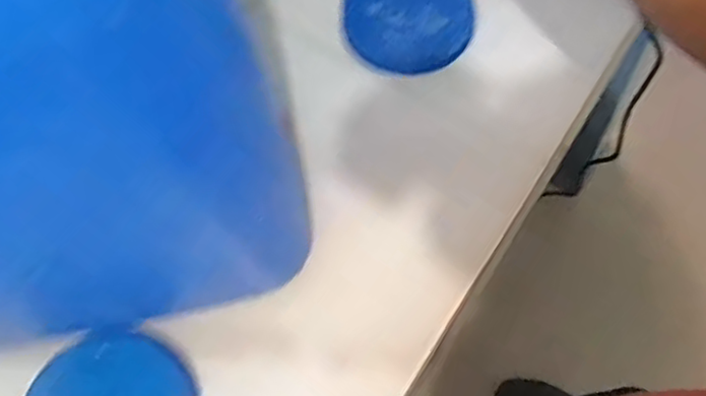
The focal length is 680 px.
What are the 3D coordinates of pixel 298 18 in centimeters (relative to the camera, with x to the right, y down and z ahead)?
(-5.2, -17.1, 65.3)

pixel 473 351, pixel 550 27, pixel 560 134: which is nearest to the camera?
pixel 560 134

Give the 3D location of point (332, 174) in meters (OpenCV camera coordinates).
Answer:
(-0.017, -0.021, 0.595)

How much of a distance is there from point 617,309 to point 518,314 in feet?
0.66

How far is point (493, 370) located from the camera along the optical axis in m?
1.49

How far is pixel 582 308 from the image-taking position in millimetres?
1363

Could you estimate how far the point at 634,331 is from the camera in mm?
1338

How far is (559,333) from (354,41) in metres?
0.99

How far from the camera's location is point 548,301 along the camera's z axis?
1.39 metres

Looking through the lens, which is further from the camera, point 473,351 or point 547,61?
point 473,351

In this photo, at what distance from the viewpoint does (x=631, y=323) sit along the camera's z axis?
1334mm

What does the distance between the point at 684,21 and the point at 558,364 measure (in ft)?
3.89

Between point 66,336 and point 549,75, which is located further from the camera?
point 549,75

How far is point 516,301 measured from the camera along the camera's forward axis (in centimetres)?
142.0

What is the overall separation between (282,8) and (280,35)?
2.8cm

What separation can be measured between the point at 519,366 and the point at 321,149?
3.373 feet

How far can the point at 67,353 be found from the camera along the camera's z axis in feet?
1.61

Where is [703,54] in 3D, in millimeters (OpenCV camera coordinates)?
(197, -81, 369)

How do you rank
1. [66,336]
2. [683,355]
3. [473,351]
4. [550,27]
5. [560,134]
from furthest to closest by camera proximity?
[473,351] → [683,355] → [550,27] → [560,134] → [66,336]

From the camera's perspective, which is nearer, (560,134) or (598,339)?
(560,134)

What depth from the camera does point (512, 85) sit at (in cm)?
58.7

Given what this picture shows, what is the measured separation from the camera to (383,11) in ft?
2.04

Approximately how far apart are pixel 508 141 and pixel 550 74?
7.3cm
